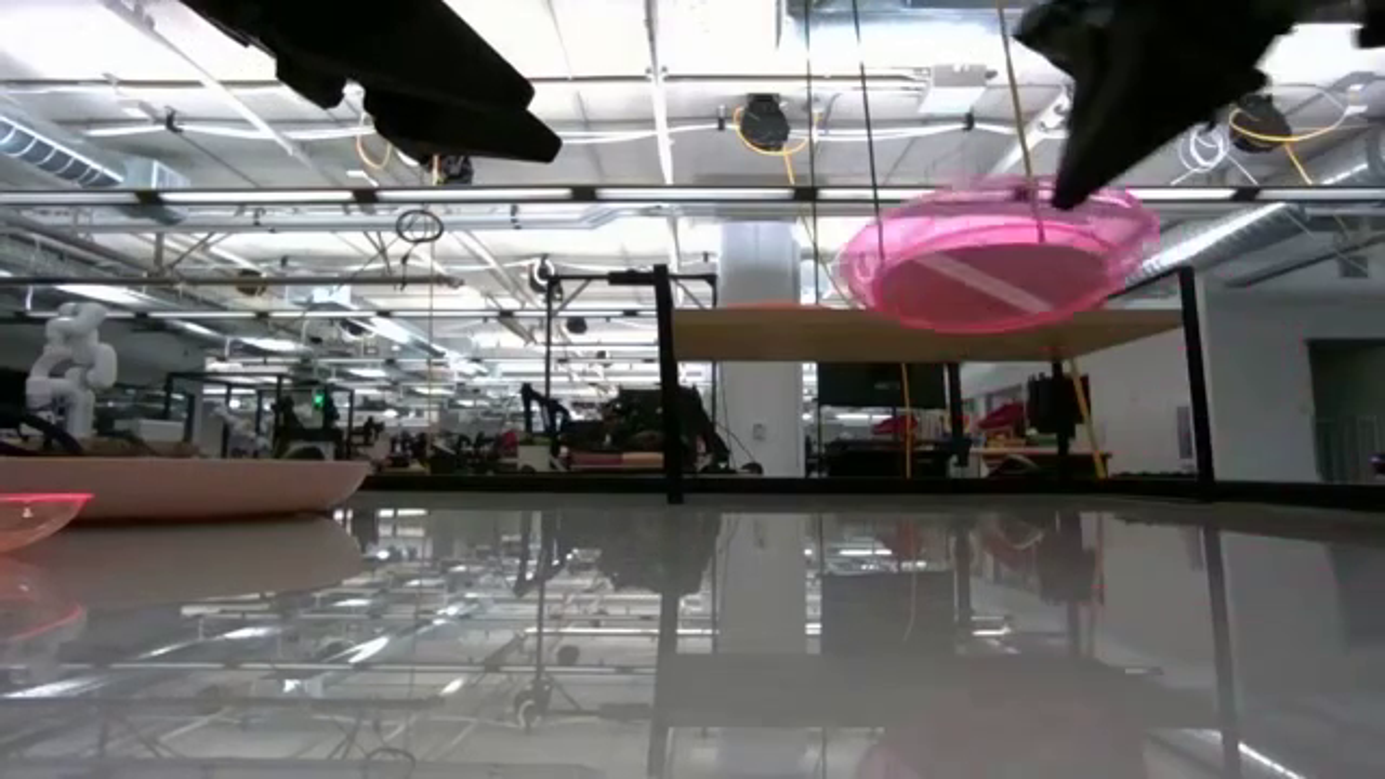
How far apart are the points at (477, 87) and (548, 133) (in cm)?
5.7
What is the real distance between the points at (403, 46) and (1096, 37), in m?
0.280
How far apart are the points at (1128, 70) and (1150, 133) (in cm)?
2.9
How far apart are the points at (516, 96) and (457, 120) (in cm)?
7.3
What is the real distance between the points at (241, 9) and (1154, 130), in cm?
36.0
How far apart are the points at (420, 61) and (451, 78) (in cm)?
1.1
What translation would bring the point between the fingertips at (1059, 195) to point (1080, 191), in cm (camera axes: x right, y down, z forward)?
0.7, 0.0, -0.6
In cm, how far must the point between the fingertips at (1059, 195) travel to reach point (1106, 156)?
2.3
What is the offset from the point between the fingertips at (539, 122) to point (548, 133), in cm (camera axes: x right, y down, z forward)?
-0.2, -0.5, 2.5
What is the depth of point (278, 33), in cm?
22.0
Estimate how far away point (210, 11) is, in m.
0.267
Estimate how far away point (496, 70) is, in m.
0.241
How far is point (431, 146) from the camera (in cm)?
31.0
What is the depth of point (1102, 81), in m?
0.307
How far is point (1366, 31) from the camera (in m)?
0.233
